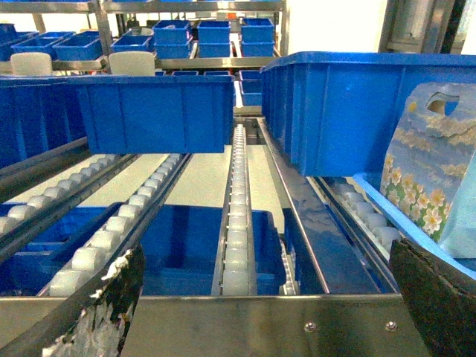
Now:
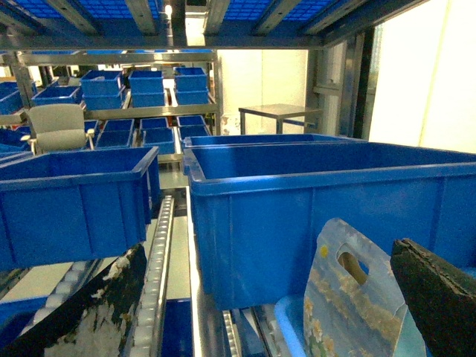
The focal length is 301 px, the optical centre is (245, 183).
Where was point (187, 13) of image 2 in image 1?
out of view
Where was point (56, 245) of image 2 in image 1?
[158, 137]
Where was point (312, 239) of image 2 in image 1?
[395, 117]
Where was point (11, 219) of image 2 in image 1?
[126, 110]
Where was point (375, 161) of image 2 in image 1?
hidden
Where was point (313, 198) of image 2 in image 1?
[402, 76]
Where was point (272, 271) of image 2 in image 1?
[354, 145]
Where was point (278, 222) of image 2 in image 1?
[366, 97]
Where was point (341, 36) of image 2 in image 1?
out of view
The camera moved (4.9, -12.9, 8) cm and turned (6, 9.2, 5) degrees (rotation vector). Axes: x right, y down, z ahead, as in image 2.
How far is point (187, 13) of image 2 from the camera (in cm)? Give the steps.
Match in image 1: out of view, so can't triangulate
Depth ≈ 77.2 cm
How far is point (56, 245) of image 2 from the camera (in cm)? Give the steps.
Match in image 1: (158, 137)
Lens distortion: small
With the camera's turn undone = (158, 137) rotated by (-6, -9.2, -5) degrees = (101, 177)
Shift in y = 177 - 245 = -68 px
Pixels from centre = 177 - 183 = -6 px
Depth = (focal length × move down - pixels from centre × move ahead) / shift = (301 × (-12.9) - (-6) × 8) / (-68) = (-3882.9 - (-48)) / (-68) = -3834.9 / (-68) = 56.4 cm
